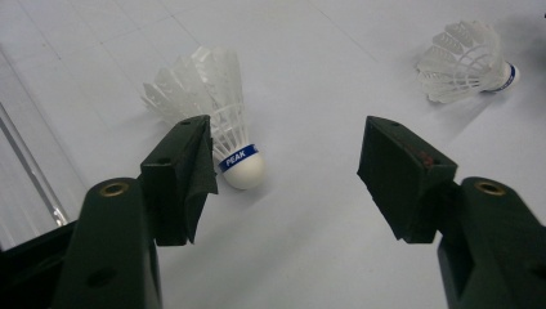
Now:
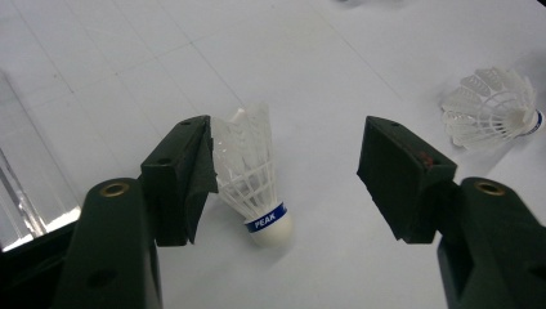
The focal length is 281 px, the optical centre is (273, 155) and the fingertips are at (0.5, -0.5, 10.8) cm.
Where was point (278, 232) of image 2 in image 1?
[250, 170]
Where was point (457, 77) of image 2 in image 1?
[429, 37]
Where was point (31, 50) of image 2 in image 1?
[22, 24]
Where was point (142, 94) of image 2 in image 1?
[125, 60]
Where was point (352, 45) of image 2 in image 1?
[327, 15]
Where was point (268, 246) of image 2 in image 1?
[242, 185]
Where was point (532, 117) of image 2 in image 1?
[504, 70]
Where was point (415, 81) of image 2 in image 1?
[390, 46]
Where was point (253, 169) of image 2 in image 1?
[221, 107]
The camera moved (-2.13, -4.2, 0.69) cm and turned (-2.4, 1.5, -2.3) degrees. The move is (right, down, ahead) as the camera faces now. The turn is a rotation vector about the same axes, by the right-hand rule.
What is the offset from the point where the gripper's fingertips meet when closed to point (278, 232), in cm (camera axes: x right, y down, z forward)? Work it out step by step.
Match in image 1: (250, 170)
Lens distortion: small
With the camera's turn undone = (250, 170) rotated by (2.4, -1.5, 2.3) degrees = (242, 157)
Disparity in y = 157 − 232 = -75 px
Pixels from centre = 157 − 155 = 2 px
Depth = (focal length × move down − pixels from centre × move ahead) ÷ disparity = (281 × (-4.2) − 2 × 0.69) ÷ (-75) = (-1180.2 − 1.38) ÷ (-75) = -1181.58 ÷ (-75) = 15.8 cm
Right of the camera = (x − centre x) × depth ÷ focal length = (278 − 273) × 15.8 ÷ 281 = 0.3 cm
Down from the camera = (y − centre y) × depth ÷ focal length = (232 − 155) × 15.8 ÷ 281 = 4.3 cm
From the fingertips = (right, down, depth) − fingertips = (0.3, 4.3, 15.8) − (0.5, -0.5, 10.8) = (-0.2, 4.8, 5.0) cm
Between the fingers? no
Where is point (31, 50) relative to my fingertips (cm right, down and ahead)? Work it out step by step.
Match in image 1: (22, 24)
Lens distortion: small
With the camera's turn undone = (22, 24) rotated by (2.4, -1.5, 2.3) degrees = (9, -5)
Disparity in y = -5 − 50 = -55 px
Pixels from centre = -5 − 155 = -160 px
Depth = (focal length × move down − pixels from centre × move ahead) ÷ disparity = (281 × (-4.2) − (-160) × 0.69) ÷ (-55) = (-1180.2 − (-110.4)) ÷ (-55) = -1069.8 ÷ (-55) = 19.5 cm
Right of the camera ≈ -17.0 cm
Down from the camera ≈ -7.3 cm
From the fingertips = (right, down, depth) − fingertips = (-17.0, -7.3, 19.5) − (0.5, -0.5, 10.8) = (-17.5, -6.8, 8.7) cm
Between the fingers? no
